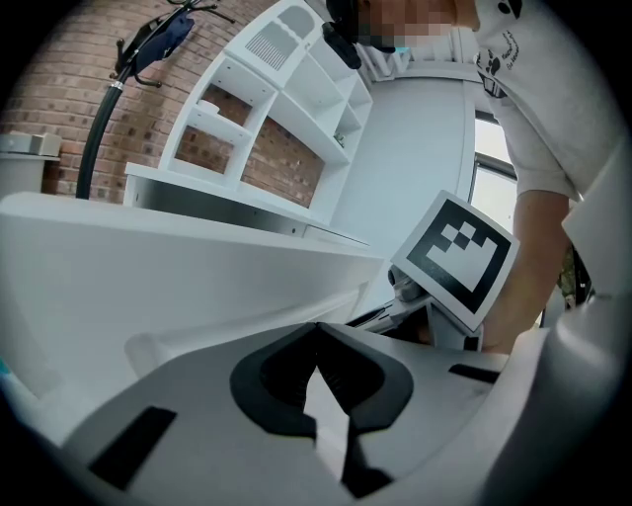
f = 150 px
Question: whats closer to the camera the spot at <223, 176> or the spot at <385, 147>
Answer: Checking the spot at <223, 176> against the spot at <385, 147>, the one with less depth is the spot at <223, 176>.

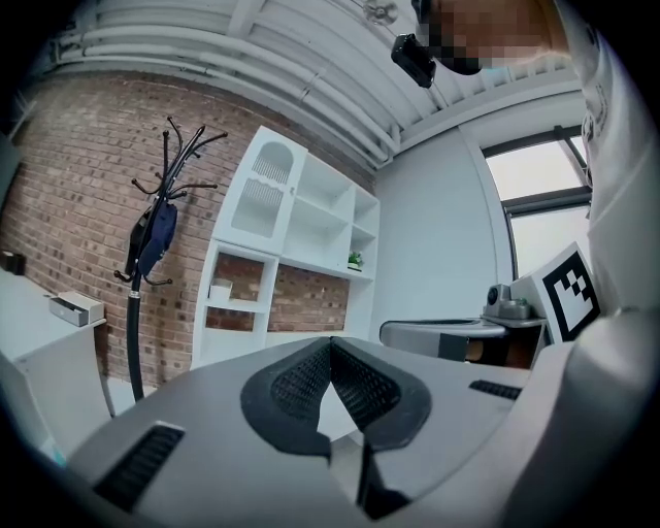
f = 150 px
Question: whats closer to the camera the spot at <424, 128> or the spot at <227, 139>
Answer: Checking the spot at <424, 128> against the spot at <227, 139>, the one with less depth is the spot at <227, 139>.

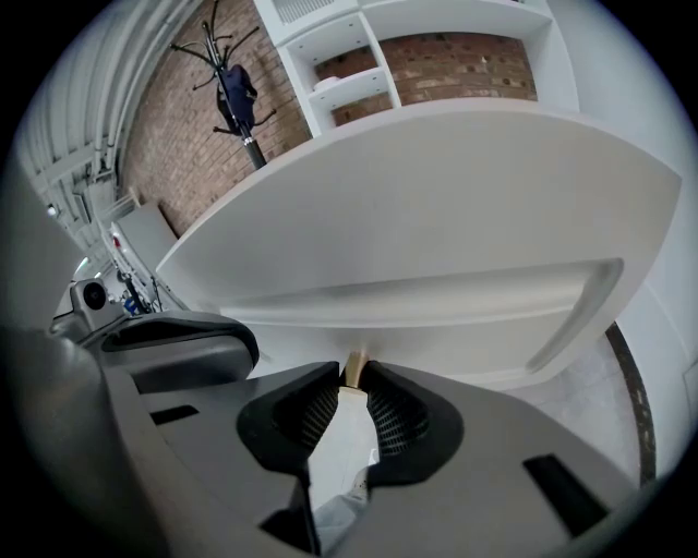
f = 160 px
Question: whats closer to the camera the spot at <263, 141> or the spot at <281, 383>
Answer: Checking the spot at <263, 141> against the spot at <281, 383>, the one with less depth is the spot at <281, 383>.

